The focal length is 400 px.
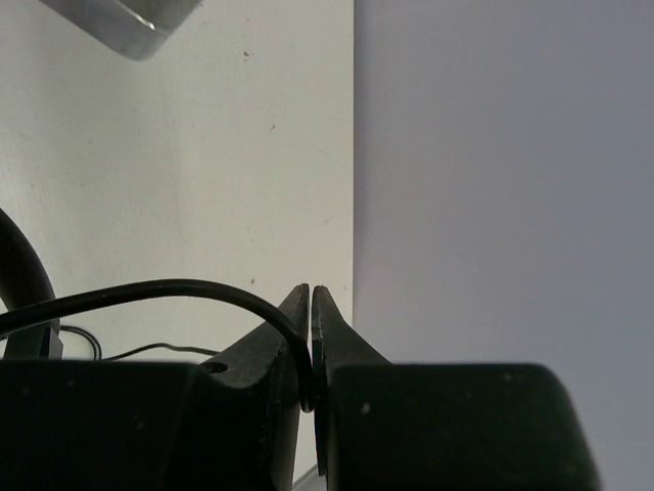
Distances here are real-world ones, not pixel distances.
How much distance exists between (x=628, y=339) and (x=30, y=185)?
0.64m

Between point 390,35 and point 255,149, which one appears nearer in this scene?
point 255,149

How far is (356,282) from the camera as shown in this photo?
2.365ft

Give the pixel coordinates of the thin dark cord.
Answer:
(153, 294)

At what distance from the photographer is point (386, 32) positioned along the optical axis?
58.3 centimetres

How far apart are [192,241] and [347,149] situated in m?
0.30

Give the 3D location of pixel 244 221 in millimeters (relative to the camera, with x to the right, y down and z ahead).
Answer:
(-106, -39, 516)

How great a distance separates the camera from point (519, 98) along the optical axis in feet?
1.58

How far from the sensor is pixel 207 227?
0.48 metres

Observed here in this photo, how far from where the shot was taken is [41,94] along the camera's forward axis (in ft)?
1.10

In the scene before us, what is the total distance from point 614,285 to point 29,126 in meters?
0.61

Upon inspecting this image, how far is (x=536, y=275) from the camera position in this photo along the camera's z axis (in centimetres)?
51.2

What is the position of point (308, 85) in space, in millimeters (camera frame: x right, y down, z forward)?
(-27, -231, 555)

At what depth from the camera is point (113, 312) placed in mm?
412

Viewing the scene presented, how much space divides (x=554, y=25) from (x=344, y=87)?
0.927 ft

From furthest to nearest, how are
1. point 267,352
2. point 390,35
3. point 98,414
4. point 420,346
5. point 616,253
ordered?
1. point 420,346
2. point 390,35
3. point 616,253
4. point 267,352
5. point 98,414

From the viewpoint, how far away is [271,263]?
56.1 centimetres

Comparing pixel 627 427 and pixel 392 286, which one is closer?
pixel 627 427
